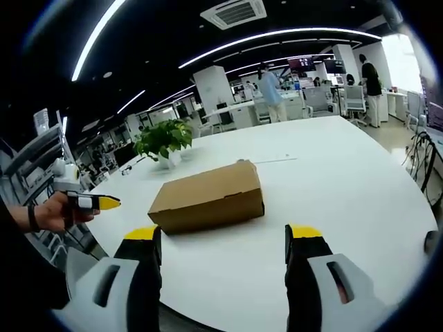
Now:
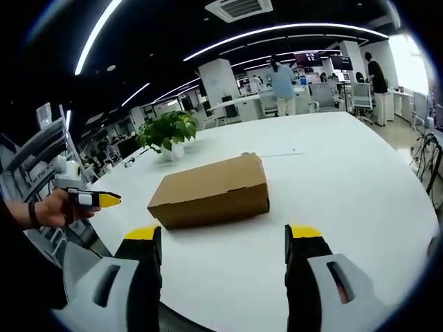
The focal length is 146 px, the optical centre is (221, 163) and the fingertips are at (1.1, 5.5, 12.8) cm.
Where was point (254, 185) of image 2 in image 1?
[249, 190]
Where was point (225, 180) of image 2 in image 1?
[222, 186]
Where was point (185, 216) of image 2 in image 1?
[184, 221]
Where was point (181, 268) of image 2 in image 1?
[181, 270]
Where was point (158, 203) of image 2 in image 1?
[158, 209]
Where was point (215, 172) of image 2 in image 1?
[212, 179]
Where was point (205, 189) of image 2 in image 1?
[203, 195]
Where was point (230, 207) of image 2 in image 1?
[226, 211]
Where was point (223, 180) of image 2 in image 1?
[220, 186]
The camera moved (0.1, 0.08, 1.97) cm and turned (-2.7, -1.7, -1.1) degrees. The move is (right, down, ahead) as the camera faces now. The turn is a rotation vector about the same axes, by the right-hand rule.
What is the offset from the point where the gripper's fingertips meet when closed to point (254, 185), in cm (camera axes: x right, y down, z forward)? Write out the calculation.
Match in image 1: (249, 190)
Lens distortion: small
Corrected for the turn = (249, 190) rotated by (2.7, 1.7, 1.1) degrees = (253, 184)
Parallax in x = 253 - 254 = -1 px, too small to triangulate
Depth by eye ≈ 28.4 cm
Right of the camera = (x - centre x) * depth / focal length = (254 - 221) * 28.4 / 146 = 6.4 cm
Down from the camera = (y - centre y) * depth / focal length = (185 - 163) * 28.4 / 146 = 4.3 cm
Offset = (right, down, depth) - fingertips = (6.4, 4.3, 28.4) - (1.1, 5.5, 12.8) = (5.3, -1.2, 15.6) cm
Between the fingers? no
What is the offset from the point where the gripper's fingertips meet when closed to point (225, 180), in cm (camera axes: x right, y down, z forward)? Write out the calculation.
Match in image 1: (222, 186)
Lens distortion: small
Corrected for the turn = (222, 186) rotated by (2.7, 1.7, 1.1) degrees = (226, 179)
Parallax in x = 226 - 225 = 1 px, too small to triangulate
Depth by eye ≈ 32.8 cm
Right of the camera ≈ 0.9 cm
Down from the camera ≈ 4.0 cm
Offset = (right, down, depth) - fingertips = (0.9, 4.0, 32.8) - (1.1, 5.5, 12.8) = (-0.2, -1.5, 20.0) cm
Between the fingers? no
